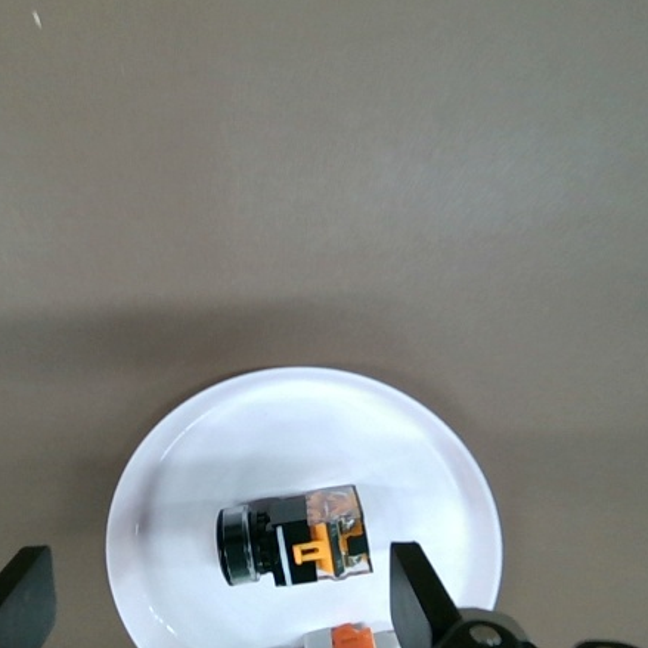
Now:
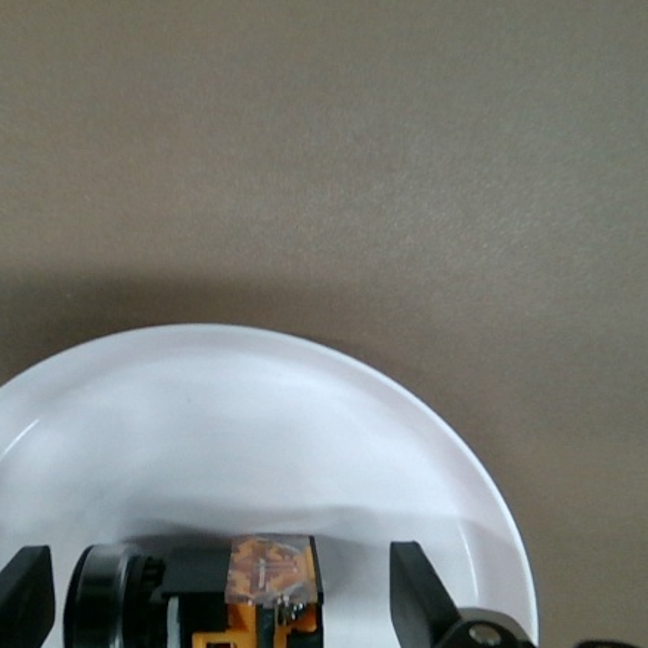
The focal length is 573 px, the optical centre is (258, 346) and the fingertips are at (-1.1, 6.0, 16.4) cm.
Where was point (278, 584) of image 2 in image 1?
[337, 512]
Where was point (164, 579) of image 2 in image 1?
[271, 518]
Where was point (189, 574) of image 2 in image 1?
[285, 513]
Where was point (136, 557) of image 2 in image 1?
[250, 512]
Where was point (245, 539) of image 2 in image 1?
[313, 492]
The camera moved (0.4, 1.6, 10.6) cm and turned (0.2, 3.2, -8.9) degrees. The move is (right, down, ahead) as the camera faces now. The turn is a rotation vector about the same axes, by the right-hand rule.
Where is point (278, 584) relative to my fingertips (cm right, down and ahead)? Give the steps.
Same point in image 1: (337, 512)
Lens distortion: small
With the camera's turn undone = (337, 512) rotated by (-0.2, -3.2, 8.9) degrees = (278, 521)
Parallax in y = 521 - 584 = -63 px
Pixels from centre = 521 - 346 = 175 px
Depth = (focal length * move down - pixels from centre * move ahead) / parallax = (573 * 1.6 - 175 * 10.6) / (-63) = (916.8 - 1855) / (-63) = -938.2 / (-63) = 14.9 cm
Right of the camera = (x - centre x) * depth / focal length = (278 - 258) * 14.9 / 573 = 0.5 cm
Down from the camera = (y - centre y) * depth / focal length = (584 - 346) * 14.9 / 573 = 6.2 cm
Offset = (right, down, depth) - fingertips = (0.5, 6.2, 14.9) - (-1.1, 6.0, 16.4) = (1.6, 0.2, -1.5) cm
Between the fingers? yes
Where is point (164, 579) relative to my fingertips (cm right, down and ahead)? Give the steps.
Same point in image 1: (271, 518)
Lens distortion: small
With the camera's turn undone = (271, 518) rotated by (-0.2, -3.2, 8.9) degrees = (212, 518)
Parallax in y = 518 - 579 = -61 px
Pixels from centre = 518 - 346 = 172 px
Depth = (focal length * move down - pixels from centre * move ahead) / parallax = (573 * 1.6 - 172 * 10.6) / (-61) = (916.8 - 1823.2) / (-61) = -906.4 / (-61) = 14.9 cm
Right of the camera = (x - centre x) * depth / focal length = (164 - 258) * 14.9 / 573 = -2.4 cm
Down from the camera = (y - centre y) * depth / focal length = (579 - 346) * 14.9 / 573 = 6.1 cm
Offset = (right, down, depth) - fingertips = (-2.4, 6.1, 14.9) - (-1.1, 6.0, 16.4) = (-1.3, 0.1, -1.5) cm
Between the fingers? yes
